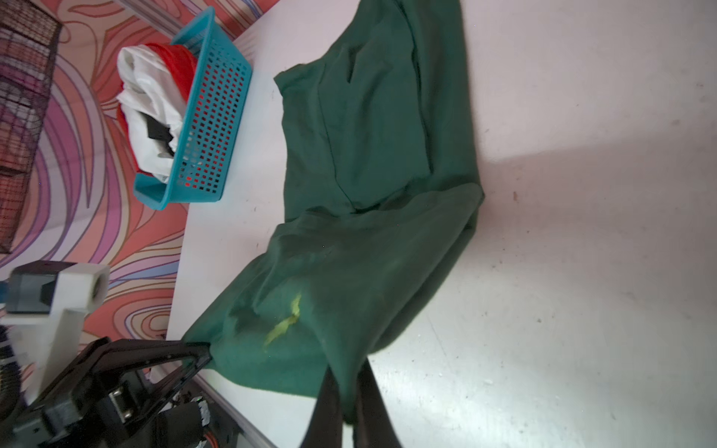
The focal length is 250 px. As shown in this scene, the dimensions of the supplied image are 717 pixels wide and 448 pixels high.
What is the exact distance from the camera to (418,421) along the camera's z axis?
22.1cm

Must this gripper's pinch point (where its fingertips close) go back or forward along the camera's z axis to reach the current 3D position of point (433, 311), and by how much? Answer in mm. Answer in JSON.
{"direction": "forward", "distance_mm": 133}

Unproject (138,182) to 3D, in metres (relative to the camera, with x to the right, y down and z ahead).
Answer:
(-0.475, -0.088, 0.579)

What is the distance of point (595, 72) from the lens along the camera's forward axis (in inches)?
7.23

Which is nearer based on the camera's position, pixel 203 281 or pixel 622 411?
pixel 622 411

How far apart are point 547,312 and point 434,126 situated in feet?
0.558

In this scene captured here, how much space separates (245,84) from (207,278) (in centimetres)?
38.1

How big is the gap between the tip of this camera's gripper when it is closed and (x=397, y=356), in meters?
0.171

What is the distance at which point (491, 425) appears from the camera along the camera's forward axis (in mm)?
189

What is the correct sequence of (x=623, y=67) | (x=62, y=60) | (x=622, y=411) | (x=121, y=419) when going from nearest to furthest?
(x=622, y=411), (x=623, y=67), (x=121, y=419), (x=62, y=60)

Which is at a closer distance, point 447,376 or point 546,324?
point 546,324

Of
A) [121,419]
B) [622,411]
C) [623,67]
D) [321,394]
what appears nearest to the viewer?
[321,394]

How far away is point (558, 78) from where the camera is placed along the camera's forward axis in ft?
0.645

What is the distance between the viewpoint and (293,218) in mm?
341

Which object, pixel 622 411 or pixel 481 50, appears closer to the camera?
pixel 622 411

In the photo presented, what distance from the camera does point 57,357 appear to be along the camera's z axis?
187mm

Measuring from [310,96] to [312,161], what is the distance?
89 mm

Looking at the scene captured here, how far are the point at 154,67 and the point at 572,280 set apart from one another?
64.2cm

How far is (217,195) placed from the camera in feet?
1.687

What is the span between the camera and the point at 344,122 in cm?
30.4

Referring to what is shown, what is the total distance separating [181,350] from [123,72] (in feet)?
1.720

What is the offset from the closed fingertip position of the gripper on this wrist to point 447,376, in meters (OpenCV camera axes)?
(0.088, 0.071, 0.118)

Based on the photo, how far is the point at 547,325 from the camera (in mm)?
178

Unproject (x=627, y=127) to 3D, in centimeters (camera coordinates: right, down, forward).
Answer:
(19.0, -6.0, 16.8)

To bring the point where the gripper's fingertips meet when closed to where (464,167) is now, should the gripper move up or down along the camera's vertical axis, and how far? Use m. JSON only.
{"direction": "up", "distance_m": 0.096}

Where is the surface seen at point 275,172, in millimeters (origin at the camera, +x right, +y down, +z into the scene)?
(-115, -78, 418)

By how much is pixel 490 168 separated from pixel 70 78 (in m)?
0.789
